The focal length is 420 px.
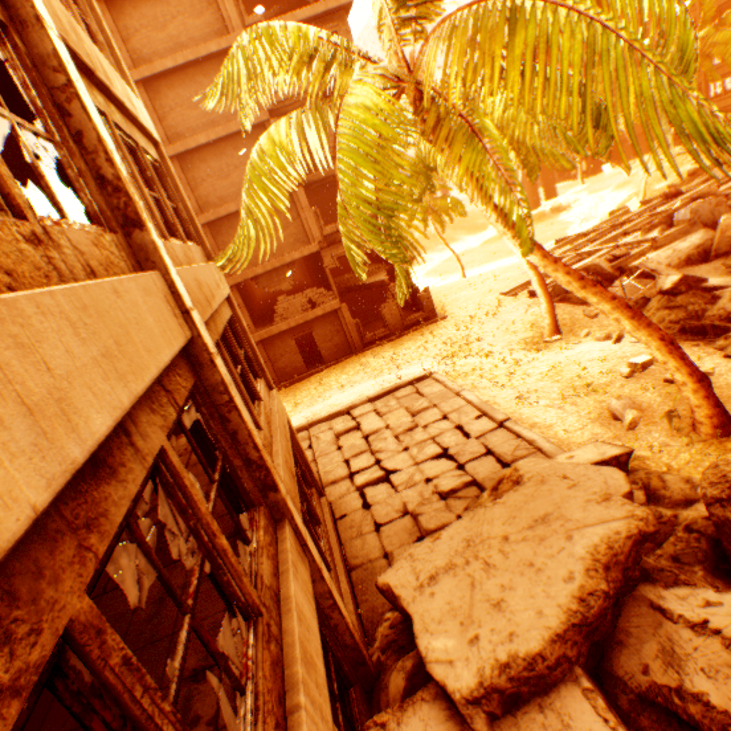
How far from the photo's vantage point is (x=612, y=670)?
421cm

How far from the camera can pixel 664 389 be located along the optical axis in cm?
1040

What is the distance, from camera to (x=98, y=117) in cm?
377

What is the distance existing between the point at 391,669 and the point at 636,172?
61140mm

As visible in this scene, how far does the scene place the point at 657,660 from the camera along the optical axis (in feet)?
13.1

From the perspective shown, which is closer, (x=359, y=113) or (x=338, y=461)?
(x=359, y=113)

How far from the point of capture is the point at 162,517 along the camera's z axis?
5.99 metres

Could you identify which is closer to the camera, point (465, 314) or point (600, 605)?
point (600, 605)

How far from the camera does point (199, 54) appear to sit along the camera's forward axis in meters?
18.6

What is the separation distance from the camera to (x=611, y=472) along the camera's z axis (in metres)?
7.33

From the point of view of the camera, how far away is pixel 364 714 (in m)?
5.11

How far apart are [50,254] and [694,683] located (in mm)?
5802

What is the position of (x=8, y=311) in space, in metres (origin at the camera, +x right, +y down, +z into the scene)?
(-1.32, -0.20, 1.51)

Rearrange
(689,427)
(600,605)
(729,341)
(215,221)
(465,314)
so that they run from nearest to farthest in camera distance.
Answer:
(600,605), (689,427), (729,341), (215,221), (465,314)

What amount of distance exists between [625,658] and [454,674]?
5.44 feet

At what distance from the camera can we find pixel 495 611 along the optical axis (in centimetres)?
451

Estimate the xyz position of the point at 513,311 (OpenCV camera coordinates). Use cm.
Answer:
(731, -264, 2165)

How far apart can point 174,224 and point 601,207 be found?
5484cm

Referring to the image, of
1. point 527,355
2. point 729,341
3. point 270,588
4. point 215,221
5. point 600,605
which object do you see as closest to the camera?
point 270,588

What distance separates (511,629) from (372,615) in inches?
147

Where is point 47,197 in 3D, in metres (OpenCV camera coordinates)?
(-5.92, -3.10, 7.67)

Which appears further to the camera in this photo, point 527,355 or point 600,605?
point 527,355

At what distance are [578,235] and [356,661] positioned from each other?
3310cm
